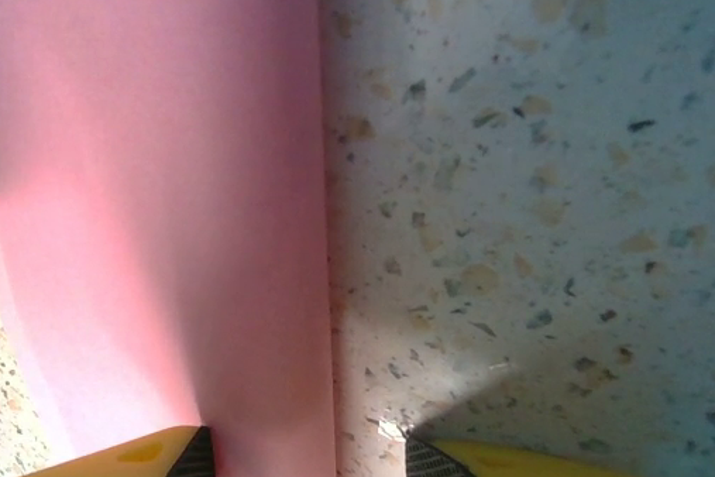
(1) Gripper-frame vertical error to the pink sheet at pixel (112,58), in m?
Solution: up 0.062m
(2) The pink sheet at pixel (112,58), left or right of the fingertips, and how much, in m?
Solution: left 0.030m
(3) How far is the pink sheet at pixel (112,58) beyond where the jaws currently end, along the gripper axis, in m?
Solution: 0.013m
